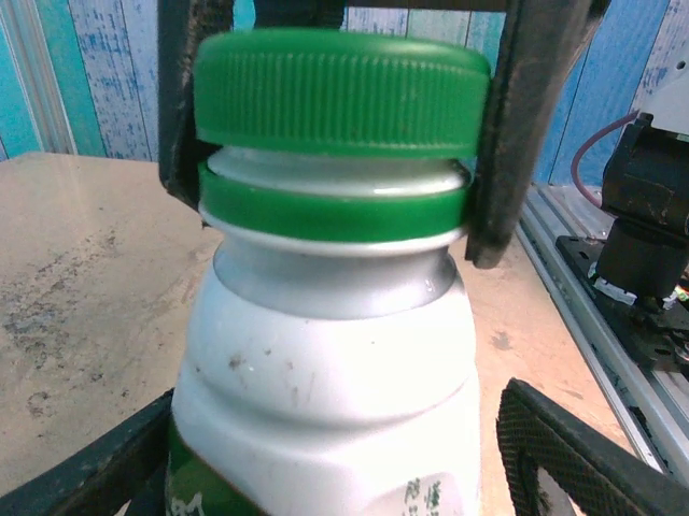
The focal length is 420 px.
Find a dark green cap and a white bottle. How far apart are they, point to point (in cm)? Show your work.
Dark green cap: pixel (341, 90), depth ≈ 5.0 cm
White bottle: pixel (324, 367), depth ≈ 5.8 cm
Difference in the image plane ≈ 3.5 cm
Depth difference = 5.8 − 5.0 = 0.8 cm
Straight-line distance = √(difference in the image plane² + depth difference²) = √(3.5² + 0.8²) = 3.6 cm
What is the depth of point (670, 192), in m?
0.299
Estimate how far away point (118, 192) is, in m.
0.524
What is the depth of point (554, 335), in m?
0.330
